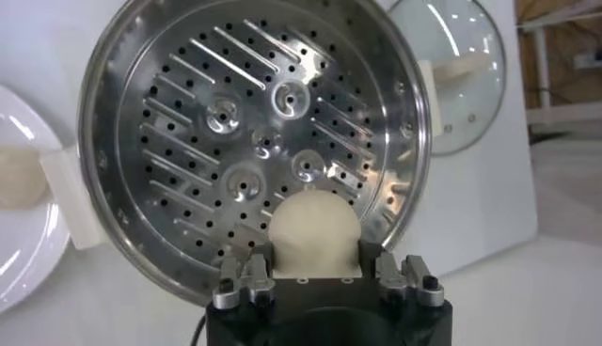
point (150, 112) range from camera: 29.3 centimeters
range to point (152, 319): 45.0 centimeters
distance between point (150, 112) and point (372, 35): 22.5 centimeters
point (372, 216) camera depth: 34.6 centimeters
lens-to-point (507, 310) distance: 47.6 centimeters
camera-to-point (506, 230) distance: 62.5 centimeters
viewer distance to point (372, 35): 29.8 centimeters
